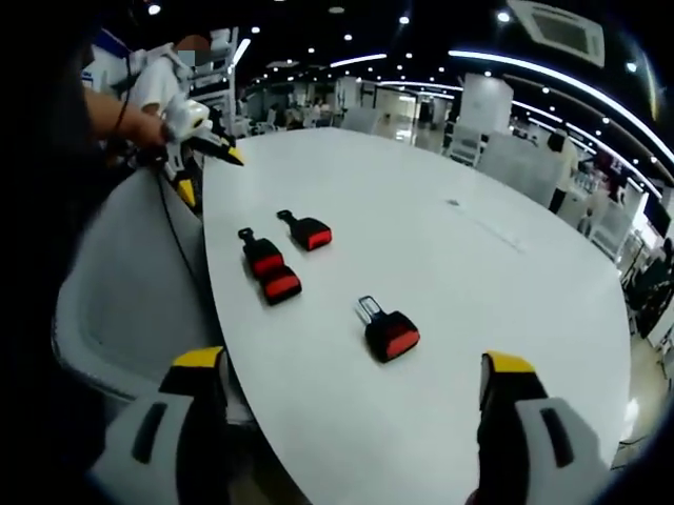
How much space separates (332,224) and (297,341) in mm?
261

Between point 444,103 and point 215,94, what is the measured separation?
17.240 ft

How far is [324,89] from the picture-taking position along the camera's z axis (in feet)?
16.694

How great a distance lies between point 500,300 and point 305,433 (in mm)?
342

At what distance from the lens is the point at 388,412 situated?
0.183 meters

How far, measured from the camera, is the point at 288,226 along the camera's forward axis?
432 millimetres

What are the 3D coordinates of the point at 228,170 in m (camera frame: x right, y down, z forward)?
(-0.459, -0.350, 0.753)

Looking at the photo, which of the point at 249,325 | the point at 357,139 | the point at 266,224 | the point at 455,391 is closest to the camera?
the point at 455,391

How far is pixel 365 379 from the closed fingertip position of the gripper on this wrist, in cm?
11.2

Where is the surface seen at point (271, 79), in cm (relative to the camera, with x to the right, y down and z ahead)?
(-204.8, -508.1, 453.9)

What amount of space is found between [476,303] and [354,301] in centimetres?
19.1

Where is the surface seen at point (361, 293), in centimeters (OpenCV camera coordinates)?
(2.5, 4.8, 30.8)

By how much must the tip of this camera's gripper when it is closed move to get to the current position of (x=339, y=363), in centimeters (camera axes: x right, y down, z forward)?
(-0.8, 5.3, 10.1)

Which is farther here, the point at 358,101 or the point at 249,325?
the point at 358,101

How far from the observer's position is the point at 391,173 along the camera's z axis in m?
0.744

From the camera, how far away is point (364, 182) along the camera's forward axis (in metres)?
0.650

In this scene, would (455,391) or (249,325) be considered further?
(249,325)

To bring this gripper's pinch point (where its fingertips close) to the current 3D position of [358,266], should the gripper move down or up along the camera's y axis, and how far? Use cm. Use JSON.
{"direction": "up", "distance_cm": 4.9}

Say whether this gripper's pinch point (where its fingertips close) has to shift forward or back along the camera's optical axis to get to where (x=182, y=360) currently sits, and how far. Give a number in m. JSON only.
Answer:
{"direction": "back", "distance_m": 0.048}

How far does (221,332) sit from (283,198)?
38.3 cm

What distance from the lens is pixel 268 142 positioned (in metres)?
1.212

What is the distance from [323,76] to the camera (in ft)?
16.098

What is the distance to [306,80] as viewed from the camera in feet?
16.005

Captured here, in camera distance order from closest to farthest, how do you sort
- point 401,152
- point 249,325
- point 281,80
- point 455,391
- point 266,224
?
1. point 455,391
2. point 249,325
3. point 266,224
4. point 401,152
5. point 281,80

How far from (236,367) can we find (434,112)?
20.791 feet

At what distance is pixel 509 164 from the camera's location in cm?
83.3

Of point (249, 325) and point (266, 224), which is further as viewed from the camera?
point (266, 224)
